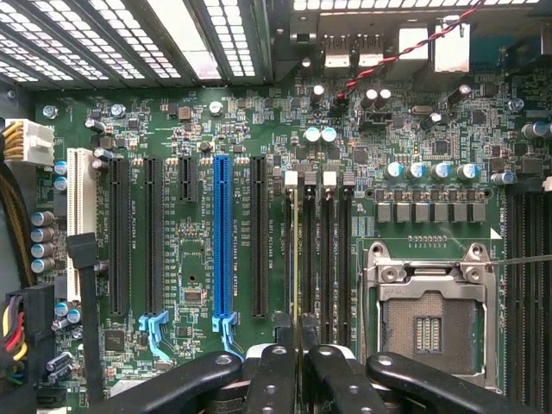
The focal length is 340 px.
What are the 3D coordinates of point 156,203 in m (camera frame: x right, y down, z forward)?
(-0.068, -0.005, 0.194)

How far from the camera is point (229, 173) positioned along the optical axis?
0.191 meters

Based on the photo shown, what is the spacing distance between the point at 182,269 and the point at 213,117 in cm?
9.1

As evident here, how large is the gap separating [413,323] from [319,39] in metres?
0.164

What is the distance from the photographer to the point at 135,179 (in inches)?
7.90

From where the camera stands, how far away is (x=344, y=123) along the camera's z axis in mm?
196

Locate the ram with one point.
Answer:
(295, 259)

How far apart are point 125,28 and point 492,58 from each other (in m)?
0.190

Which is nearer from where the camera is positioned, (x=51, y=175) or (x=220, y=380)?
(x=220, y=380)

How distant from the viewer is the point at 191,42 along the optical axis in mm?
150

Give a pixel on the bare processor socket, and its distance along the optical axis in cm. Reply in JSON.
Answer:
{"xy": [428, 321], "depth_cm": 19.0}

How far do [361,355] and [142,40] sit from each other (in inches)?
7.64

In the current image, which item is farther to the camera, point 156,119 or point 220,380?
point 156,119

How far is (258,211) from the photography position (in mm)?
192

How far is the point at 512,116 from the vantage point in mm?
192

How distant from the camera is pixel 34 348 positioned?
7.25 inches

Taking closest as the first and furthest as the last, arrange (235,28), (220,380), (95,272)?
(220,380) < (235,28) < (95,272)

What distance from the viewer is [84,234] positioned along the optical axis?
18.3 cm

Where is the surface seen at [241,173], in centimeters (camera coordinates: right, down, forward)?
(-2.0, -2.2, 19.8)
